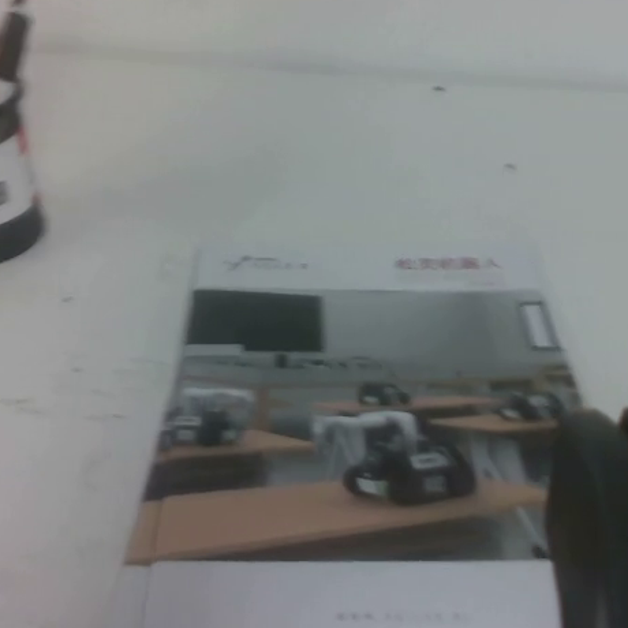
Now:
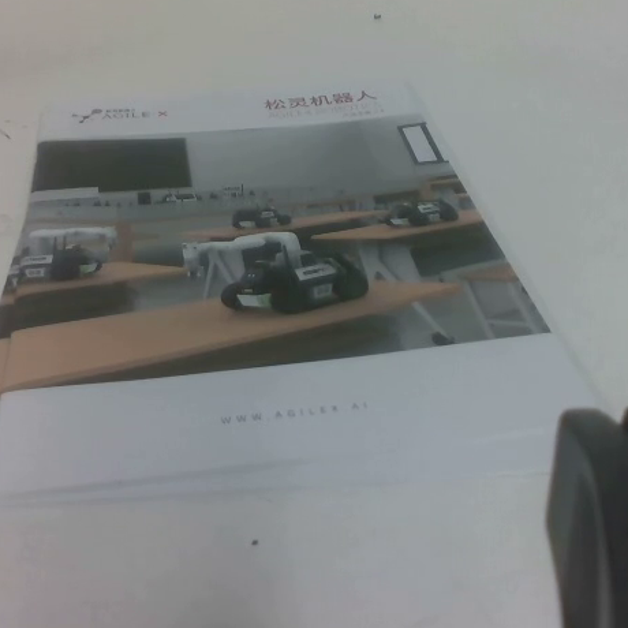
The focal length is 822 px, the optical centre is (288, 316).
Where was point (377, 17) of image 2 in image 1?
[509, 167]
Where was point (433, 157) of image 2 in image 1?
[549, 343]
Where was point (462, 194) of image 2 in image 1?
[573, 390]
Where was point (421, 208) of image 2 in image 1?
[532, 400]
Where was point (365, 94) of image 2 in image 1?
[491, 262]
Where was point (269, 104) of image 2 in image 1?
[401, 263]
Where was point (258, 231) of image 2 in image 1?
[381, 408]
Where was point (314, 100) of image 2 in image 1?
[443, 263]
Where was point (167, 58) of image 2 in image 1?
[309, 202]
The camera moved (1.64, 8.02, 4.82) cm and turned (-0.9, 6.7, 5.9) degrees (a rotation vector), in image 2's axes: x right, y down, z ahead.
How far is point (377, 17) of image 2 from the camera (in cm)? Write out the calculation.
Same point in image 1: (509, 167)
Lens distortion: small
With the camera's turn undone = (509, 167) rotated by (0.9, -6.7, -5.9) degrees = (393, 141)
Parallax in y = 141 - 17 = 124 px
Pixels from centre = 141 - 316 = -175 px
Depth = (focal length × move down - pixels from centre × move ahead) / parallax = (822 × 8.02 - (-175) × 4.82) / 124 = (6592.44 - (-843.5)) / 124 = 7435.94 / 124 = 60.0 cm
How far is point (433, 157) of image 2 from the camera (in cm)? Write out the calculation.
Same point in image 1: (549, 343)
Lens distortion: small
With the camera's turn undone = (549, 343) rotated by (0.9, -6.7, -5.9) degrees = (447, 308)
Parallax in y = 308 - 157 = 151 px
Pixels from centre = 308 - 316 = -8 px
Depth = (focal length × move down - pixels from centre × move ahead) / parallax = (822 × 8.02 - (-8) × 4.82) / 151 = (6592.44 - (-38.56)) / 151 = 6631 / 151 = 43.9 cm
